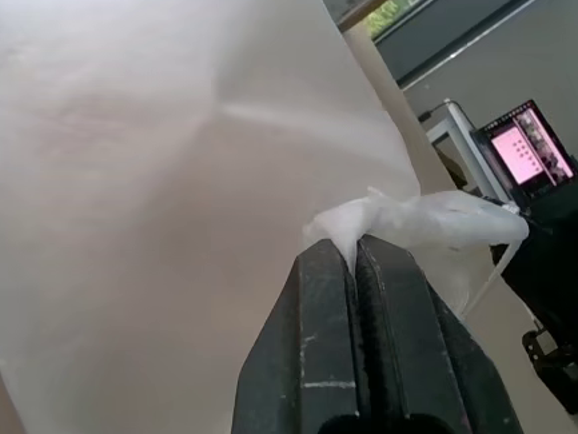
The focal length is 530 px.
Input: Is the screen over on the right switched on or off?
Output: The screen is on, glowing with a pink display.
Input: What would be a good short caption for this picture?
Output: Robot gripper with thin white plastic-like material
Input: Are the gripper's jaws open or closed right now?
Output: Closed, or nearly so
Input: depth check: the spot at pixel (355, 347) beyond the spot at pixel (431, 254)?
Output: No
Input: I'm trying to figure out if the spot at pixel (311, 347) or the spot @ (403, 225) is closer to the camera. Which?
Output: The spot at pixel (311, 347), by the look of it.
Input: What's the depth to the spot at pixel (459, 212)?
Output: I'd say 11.7 cm.
